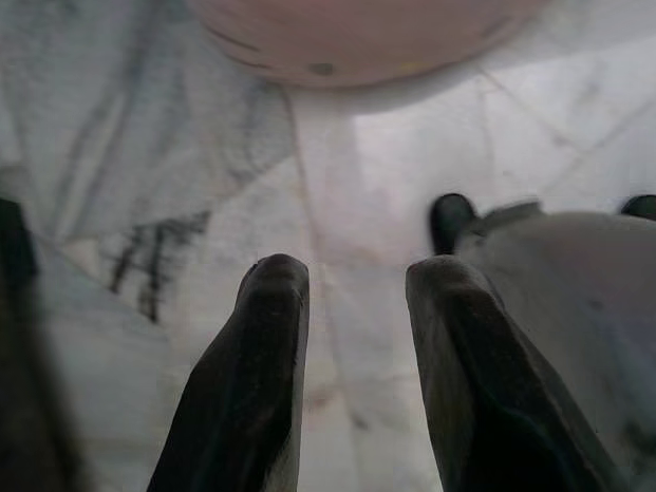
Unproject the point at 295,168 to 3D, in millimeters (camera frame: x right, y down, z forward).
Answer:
(-47, -111, 612)

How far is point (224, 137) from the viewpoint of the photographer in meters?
0.618

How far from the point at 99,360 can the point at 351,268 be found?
18.30 inches

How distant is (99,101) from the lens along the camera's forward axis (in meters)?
0.634

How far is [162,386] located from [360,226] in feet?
1.397

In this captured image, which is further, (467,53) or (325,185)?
(325,185)

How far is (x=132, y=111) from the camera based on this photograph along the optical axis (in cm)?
62.9

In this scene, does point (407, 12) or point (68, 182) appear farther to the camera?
point (68, 182)

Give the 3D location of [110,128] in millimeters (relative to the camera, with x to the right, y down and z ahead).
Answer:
(-326, -176, 636)

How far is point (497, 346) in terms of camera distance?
0.208ft

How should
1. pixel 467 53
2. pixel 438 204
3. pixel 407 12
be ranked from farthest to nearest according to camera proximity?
pixel 438 204
pixel 467 53
pixel 407 12

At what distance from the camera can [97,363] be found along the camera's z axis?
28.66 inches

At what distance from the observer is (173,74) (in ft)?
2.018

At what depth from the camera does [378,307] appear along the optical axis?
0.621 meters

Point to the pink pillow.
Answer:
[356, 37]

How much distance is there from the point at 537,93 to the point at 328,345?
0.456 metres

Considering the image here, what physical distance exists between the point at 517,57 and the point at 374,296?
1.238 feet

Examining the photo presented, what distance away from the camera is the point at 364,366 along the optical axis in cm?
63.4
